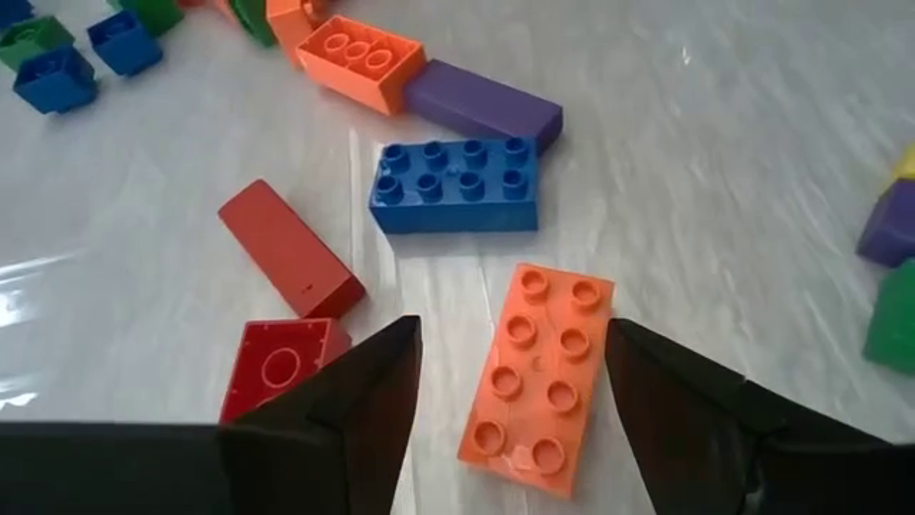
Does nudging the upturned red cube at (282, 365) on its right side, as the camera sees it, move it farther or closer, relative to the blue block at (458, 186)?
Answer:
farther
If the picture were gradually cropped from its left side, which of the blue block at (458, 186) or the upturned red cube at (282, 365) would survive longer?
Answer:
the blue block
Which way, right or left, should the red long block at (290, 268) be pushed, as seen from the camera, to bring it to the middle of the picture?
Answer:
right
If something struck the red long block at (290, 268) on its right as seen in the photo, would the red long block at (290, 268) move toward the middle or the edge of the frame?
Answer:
the edge
